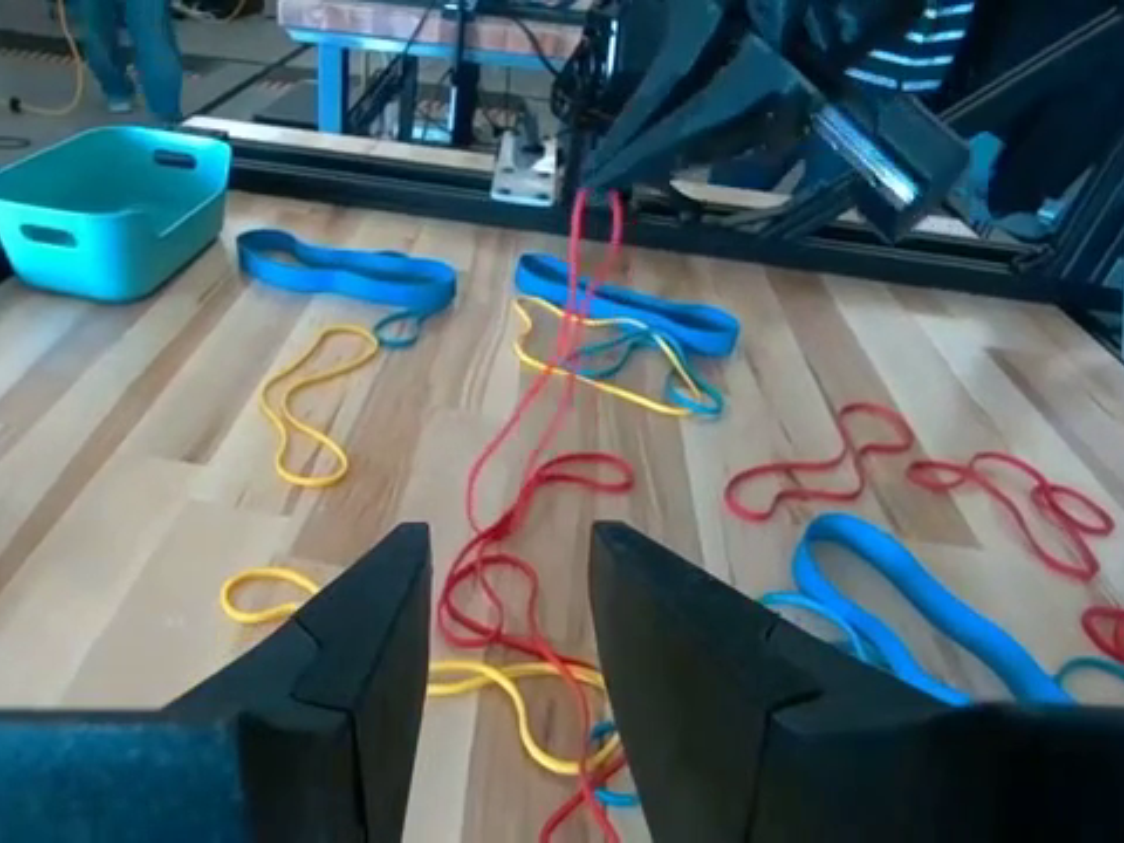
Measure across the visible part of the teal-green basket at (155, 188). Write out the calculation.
Physical size ≈ 15.8 cm
Opposite edges: (11, 260), (228, 162)
Size in pixels = √((228 − 11)² + (260 − 162)²) = 238 px
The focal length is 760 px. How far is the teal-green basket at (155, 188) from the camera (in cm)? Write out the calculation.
Distance = focal length × physical size ÷ size in pixels = 760 × 15.8 ÷ 238 = 50.5 cm
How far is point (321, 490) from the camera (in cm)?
33.7
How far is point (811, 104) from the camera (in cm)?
28.0
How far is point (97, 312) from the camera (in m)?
0.44
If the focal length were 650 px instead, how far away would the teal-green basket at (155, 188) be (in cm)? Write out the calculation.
Distance = focal length × physical size ÷ size in pixels = 650 × 15.8 ÷ 238 = 43.2 cm
